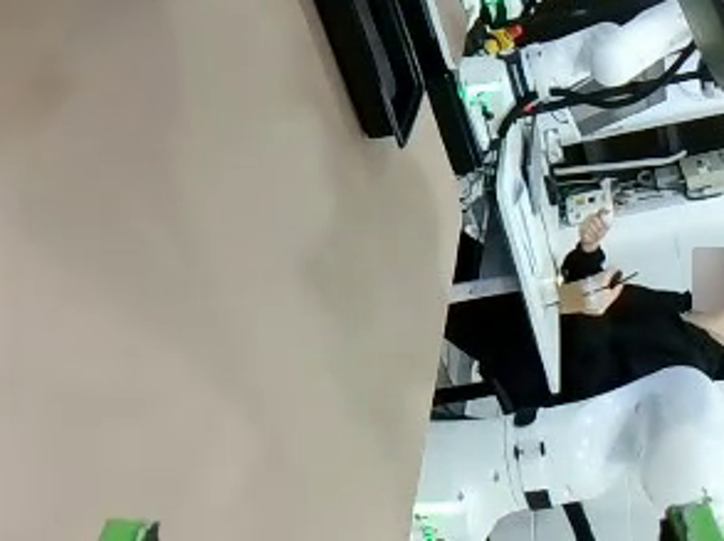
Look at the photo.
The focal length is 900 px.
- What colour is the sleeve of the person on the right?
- Black
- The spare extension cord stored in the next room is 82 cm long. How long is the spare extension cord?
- The spare extension cord is 82 cm long.
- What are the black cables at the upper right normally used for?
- Carrying power or signals
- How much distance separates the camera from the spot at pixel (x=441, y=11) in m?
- 1.807 metres
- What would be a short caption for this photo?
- Sideways view of a robotics workspace
